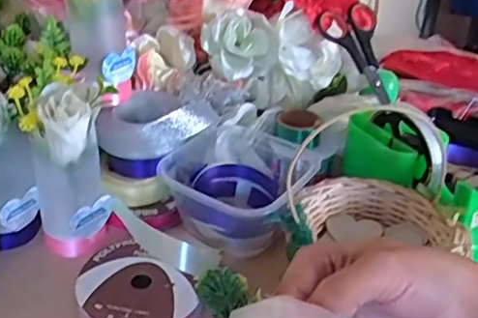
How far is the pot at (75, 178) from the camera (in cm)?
46.6
